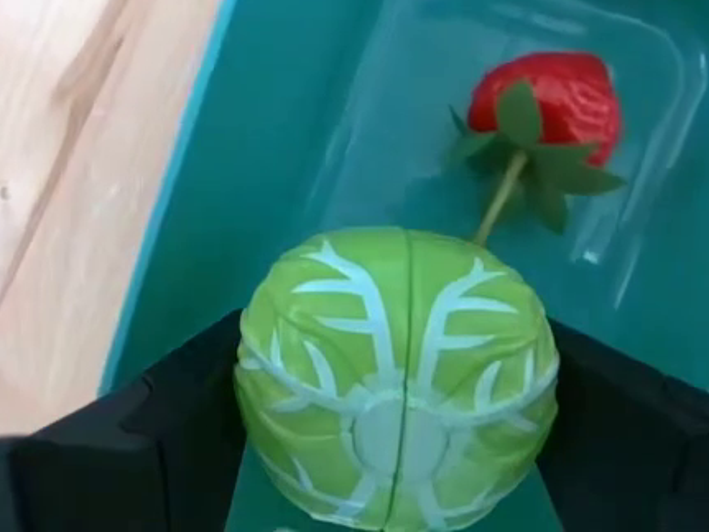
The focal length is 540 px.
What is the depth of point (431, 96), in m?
0.147
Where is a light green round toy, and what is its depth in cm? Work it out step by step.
Position in the image: (400, 359)
Edge pixels: (237, 379), (555, 379)
Span in the image = 555 − 237 = 318 px
Physical span ≈ 4.7 cm
Depth = focal length × physical span ÷ span in the image = 540 × 4.7 ÷ 318 = 8.0 cm
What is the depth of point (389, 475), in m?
0.076
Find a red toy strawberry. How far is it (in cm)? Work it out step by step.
Position in the image: (543, 112)
Edge pixels: (525, 57), (554, 229)
Span in the image = √((554 − 525)² + (229 − 57)²) = 174 px
Physical span ≈ 4.2 cm
Depth = focal length × physical span ÷ span in the image = 540 × 4.2 ÷ 174 = 13.0 cm
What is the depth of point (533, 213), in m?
0.138
